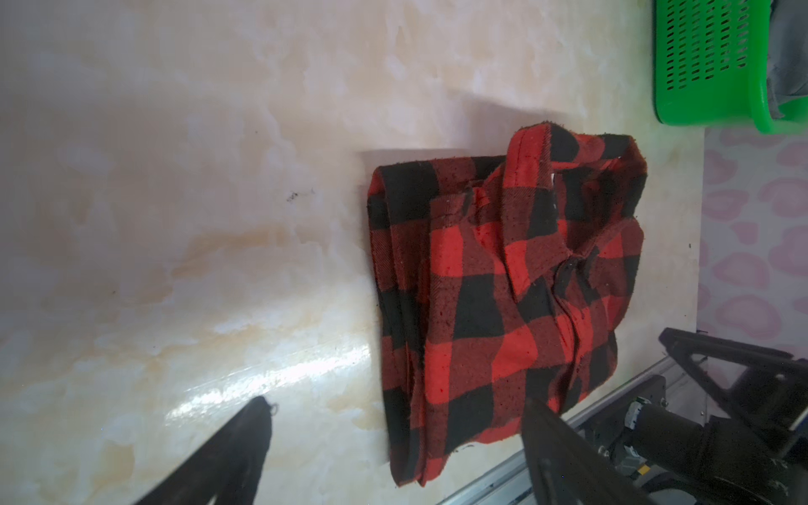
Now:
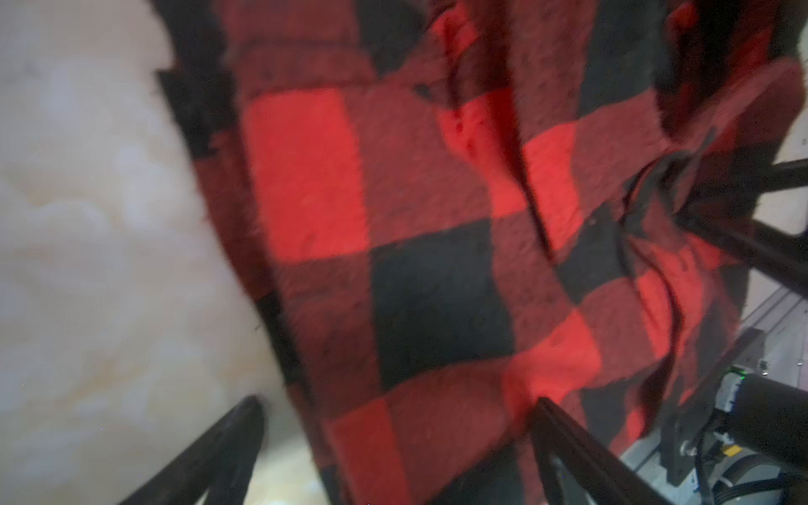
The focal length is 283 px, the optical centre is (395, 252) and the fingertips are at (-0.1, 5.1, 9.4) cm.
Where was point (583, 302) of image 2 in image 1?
[529, 322]
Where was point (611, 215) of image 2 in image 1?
[545, 283]
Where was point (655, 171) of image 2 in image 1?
[566, 265]
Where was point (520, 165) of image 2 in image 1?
[503, 254]
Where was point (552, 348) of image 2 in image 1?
[515, 339]
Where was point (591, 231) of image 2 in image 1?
[534, 289]
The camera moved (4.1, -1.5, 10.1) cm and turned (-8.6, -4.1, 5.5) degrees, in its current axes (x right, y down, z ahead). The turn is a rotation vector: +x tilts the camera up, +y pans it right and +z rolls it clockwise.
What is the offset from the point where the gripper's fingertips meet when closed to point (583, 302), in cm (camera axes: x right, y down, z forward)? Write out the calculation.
In image 1: (529, 322)
Lens distortion: small, but non-square pixels can throw off triangulation
Depth ≈ 10.8 cm
Right of the camera = (x - centre x) · depth / focal length = (583 - 395) · 10.8 / 283 = 7.2 cm
Down from the camera = (y - centre y) · depth / focal length = (302 - 252) · 10.8 / 283 = 1.9 cm
From the fingertips = (right, down, depth) - fingertips = (7.2, 1.9, 10.8) - (-0.1, 5.1, 9.4) = (7.3, -3.2, 1.4) cm
Between the fingers? no
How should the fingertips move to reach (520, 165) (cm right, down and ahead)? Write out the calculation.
In image 1: (503, 254)
Lens distortion: small, but non-square pixels can throw off triangulation
Depth ≈ 8.6 cm
Right of the camera = (x - centre x) · depth / focal length = (520 - 395) · 8.6 / 283 = 3.8 cm
Down from the camera = (y - centre y) · depth / focal length = (165 - 252) · 8.6 / 283 = -2.6 cm
From the fingertips = (right, down, depth) - fingertips = (3.8, -2.6, 8.6) - (-0.1, 5.1, 9.4) = (3.9, -7.7, -0.8) cm
Between the fingers? no
